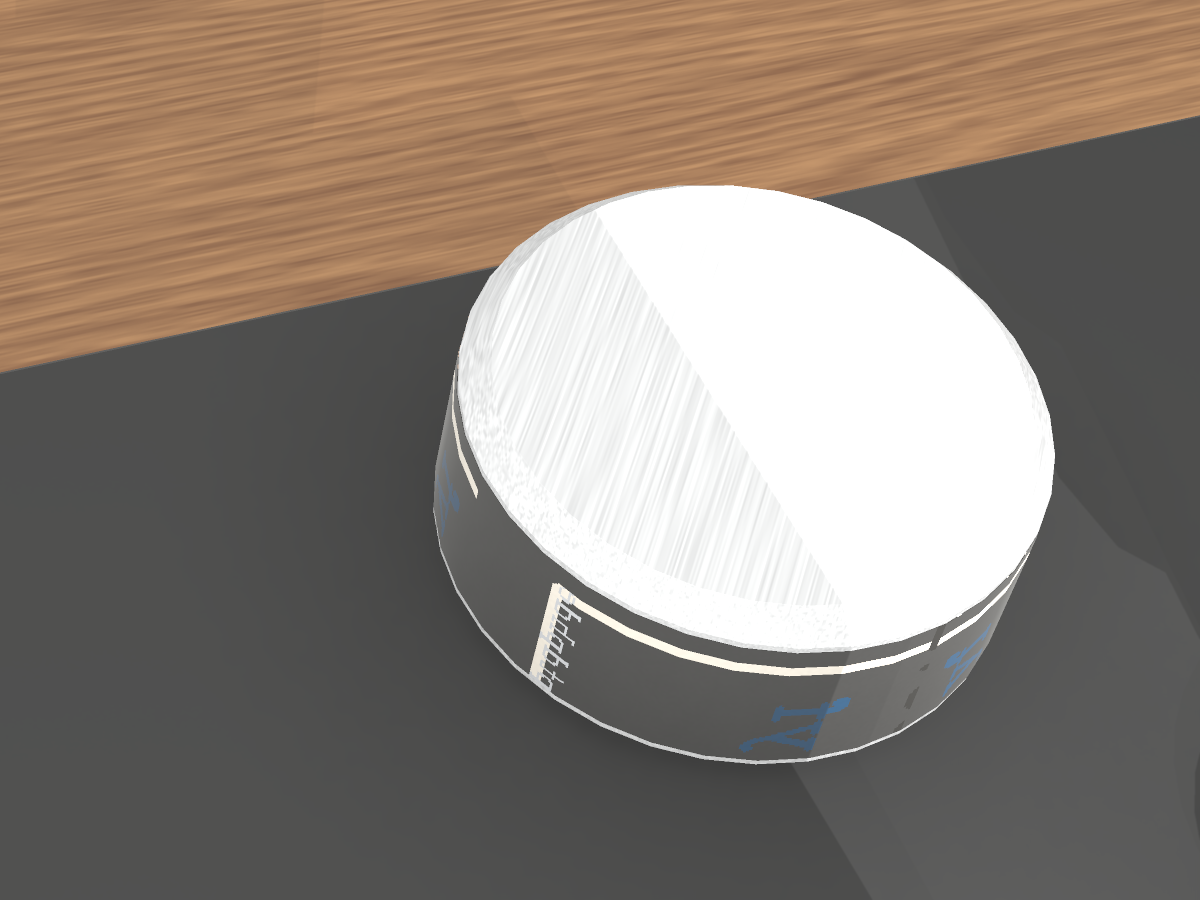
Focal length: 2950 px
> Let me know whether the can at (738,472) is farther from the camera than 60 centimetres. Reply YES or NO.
NO
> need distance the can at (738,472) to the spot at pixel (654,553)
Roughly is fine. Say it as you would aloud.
two centimetres
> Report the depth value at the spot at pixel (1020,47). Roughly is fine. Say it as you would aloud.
one hundred ninety-one centimetres
